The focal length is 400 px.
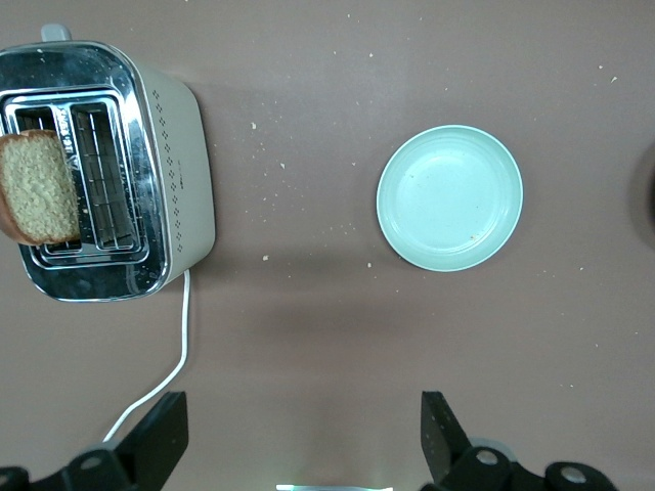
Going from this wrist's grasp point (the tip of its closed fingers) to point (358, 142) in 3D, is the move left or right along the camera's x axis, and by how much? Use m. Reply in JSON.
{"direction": "right", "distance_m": 0.048}

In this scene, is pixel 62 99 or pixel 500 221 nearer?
pixel 62 99

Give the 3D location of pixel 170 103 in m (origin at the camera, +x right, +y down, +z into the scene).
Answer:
(-0.173, -0.158, 0.426)

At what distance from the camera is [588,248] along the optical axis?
1.880 ft

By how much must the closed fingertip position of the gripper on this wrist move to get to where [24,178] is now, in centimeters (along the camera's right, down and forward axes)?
(-26.4, -12.6, 18.7)

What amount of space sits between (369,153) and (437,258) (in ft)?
0.578

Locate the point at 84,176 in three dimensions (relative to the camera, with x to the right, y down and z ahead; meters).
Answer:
(-0.240, -0.072, 0.384)

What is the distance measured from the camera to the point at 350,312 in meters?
0.597

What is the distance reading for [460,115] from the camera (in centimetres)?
53.4

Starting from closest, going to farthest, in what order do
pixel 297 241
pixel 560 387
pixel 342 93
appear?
1. pixel 342 93
2. pixel 297 241
3. pixel 560 387

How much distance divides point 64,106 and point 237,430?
519 millimetres

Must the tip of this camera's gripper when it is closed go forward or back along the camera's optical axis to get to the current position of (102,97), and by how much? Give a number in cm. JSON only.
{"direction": "forward", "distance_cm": 19.6}

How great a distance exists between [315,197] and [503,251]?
28.2 cm

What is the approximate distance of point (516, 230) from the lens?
56.9 cm

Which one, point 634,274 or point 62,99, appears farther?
point 634,274

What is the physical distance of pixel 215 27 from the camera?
1.684 ft

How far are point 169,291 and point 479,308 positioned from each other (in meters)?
0.465

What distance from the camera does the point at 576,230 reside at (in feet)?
1.862

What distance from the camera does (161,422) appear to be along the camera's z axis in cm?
12.7

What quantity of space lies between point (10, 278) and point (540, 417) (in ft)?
2.791

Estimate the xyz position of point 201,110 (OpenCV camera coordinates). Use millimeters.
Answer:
(-176, -188, 535)

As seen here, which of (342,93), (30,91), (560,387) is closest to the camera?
(30,91)

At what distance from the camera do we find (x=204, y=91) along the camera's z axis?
530 millimetres

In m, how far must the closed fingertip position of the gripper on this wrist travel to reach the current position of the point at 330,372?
0.473

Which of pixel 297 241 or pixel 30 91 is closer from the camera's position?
pixel 30 91

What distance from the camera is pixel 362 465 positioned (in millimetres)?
656

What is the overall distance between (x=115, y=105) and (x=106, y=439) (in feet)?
1.815
